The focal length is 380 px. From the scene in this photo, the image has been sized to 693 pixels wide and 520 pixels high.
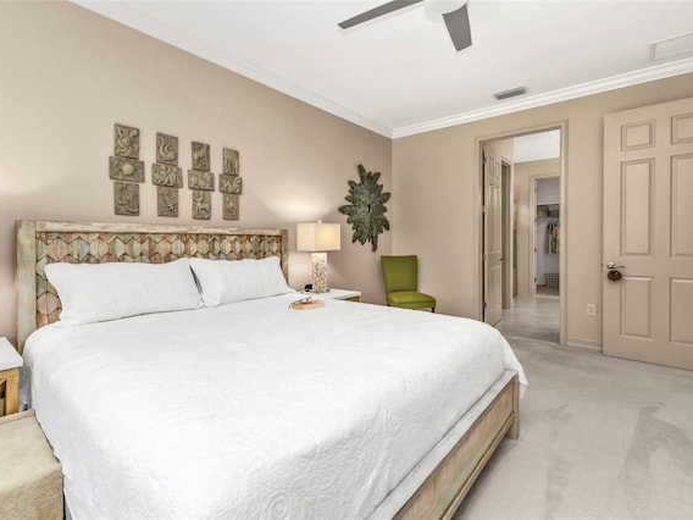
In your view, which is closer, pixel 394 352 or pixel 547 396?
pixel 394 352

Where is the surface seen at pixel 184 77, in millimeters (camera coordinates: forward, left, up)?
(2926, 1268, 1427)

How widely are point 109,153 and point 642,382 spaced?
4.38m

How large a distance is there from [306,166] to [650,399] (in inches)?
139

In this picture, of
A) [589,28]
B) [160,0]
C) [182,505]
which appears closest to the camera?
[182,505]

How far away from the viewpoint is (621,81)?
3787 mm

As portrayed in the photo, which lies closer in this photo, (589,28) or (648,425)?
(648,425)

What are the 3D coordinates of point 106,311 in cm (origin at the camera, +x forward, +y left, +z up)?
(205, 133, -29)

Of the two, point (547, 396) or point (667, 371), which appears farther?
point (667, 371)

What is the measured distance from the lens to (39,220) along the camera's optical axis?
219 cm

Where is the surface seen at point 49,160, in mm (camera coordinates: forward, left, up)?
(2258, 1819, 608)

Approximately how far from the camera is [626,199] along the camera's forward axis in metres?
3.71

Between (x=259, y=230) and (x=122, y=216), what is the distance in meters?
1.12

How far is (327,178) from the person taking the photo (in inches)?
171

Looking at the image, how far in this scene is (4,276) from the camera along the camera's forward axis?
6.90ft

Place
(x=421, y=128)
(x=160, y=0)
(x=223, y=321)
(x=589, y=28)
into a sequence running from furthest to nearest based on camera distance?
1. (x=421, y=128)
2. (x=589, y=28)
3. (x=160, y=0)
4. (x=223, y=321)

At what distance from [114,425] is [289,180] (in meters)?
3.12

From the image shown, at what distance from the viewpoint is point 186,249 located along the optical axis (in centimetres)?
289

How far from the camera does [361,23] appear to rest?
7.41 feet

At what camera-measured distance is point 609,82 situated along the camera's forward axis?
384 cm

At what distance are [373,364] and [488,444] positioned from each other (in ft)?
3.02

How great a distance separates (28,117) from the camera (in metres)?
2.17

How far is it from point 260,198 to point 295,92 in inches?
47.2
